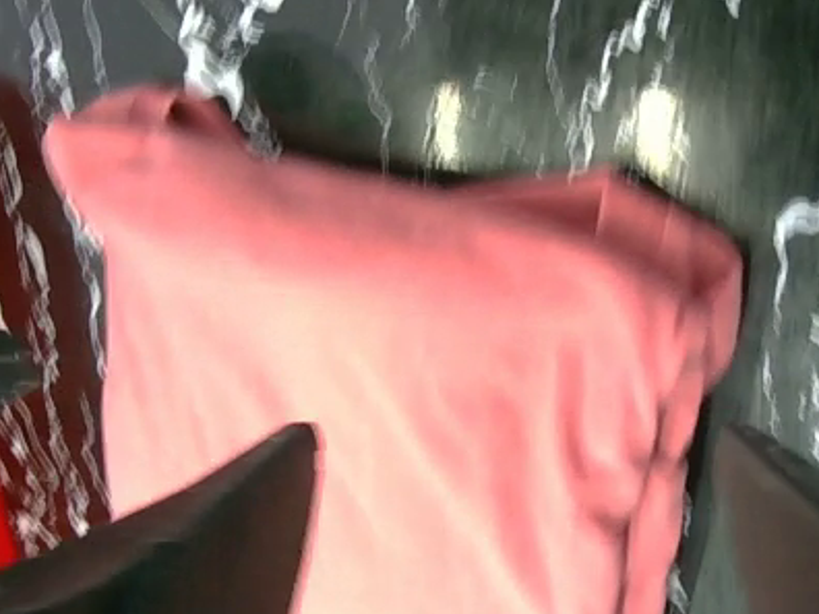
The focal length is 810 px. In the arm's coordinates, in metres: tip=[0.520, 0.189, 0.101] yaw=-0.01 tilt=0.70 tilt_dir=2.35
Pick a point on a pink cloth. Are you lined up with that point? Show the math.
Pink cloth: at (501, 352)
Where the gripper would land, going straight down: (637, 337)
Offset right in the image: about -0.036 m
Offset up in the image: about -0.010 m
Image right, in the arm's axes = (cos(yaw), sin(yaw)) = (cos(-0.01), sin(-0.01)) = (1.000, -0.010)
Image up, in the arm's axes = (-sin(yaw), cos(yaw)) = (0.010, 1.000)
Move = offset right * image right + offset up * image up = -0.036 * (1.000, -0.010) + (-0.010) * (0.010, 1.000) = (-0.036, -0.010) m
Goal = tip + move = (0.520, 0.189) + (-0.036, -0.010) = (0.484, 0.179) m
Distance to move = sqrt((-0.036)^2 + (-0.010)^2) = 0.037 m
Lined up (within 0.02 m)? 0.037 >= 0.02, so no
